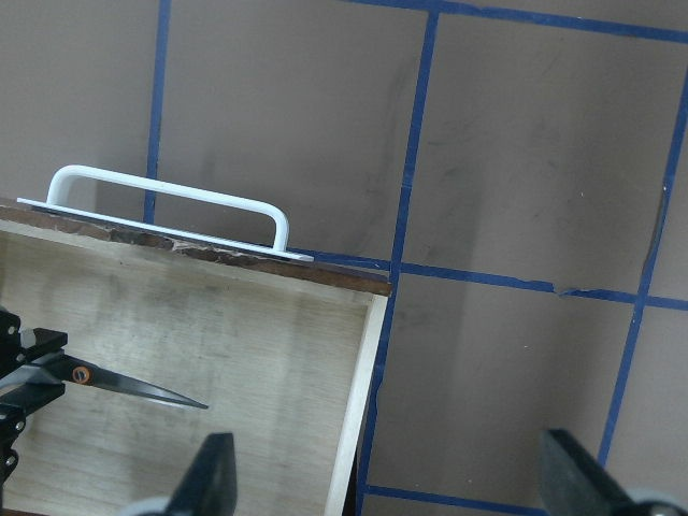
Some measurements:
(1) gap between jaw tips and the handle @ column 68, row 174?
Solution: The handle @ column 68, row 174 is 29.8 centimetres away.
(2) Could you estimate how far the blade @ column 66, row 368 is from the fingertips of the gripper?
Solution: The gap is 24.0 centimetres.
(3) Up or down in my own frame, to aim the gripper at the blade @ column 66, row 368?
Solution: You'd move down.
